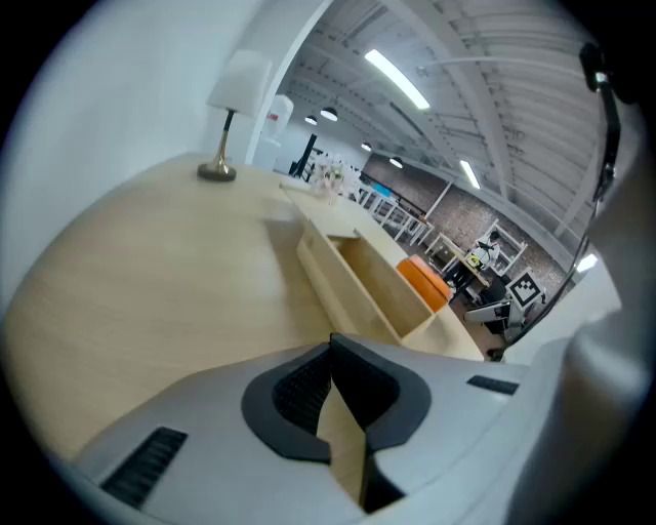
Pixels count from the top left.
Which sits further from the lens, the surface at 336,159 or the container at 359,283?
The surface at 336,159.
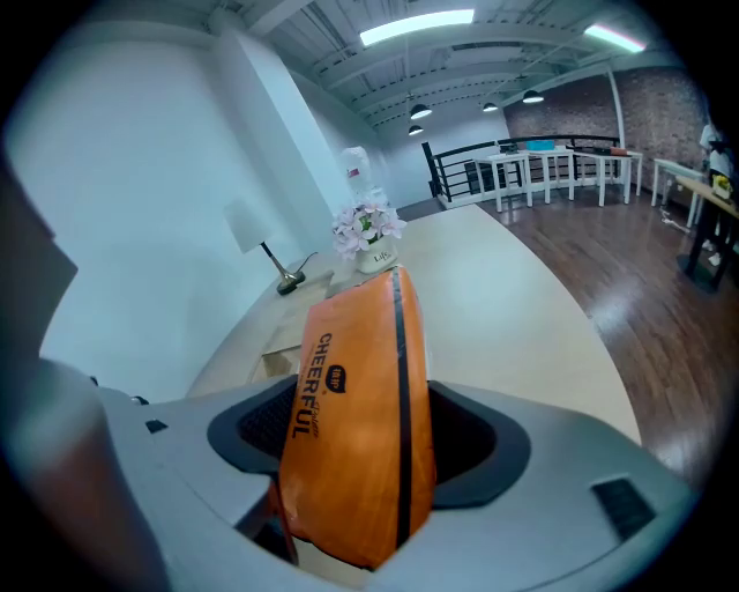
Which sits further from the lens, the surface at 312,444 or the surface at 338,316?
The surface at 338,316.
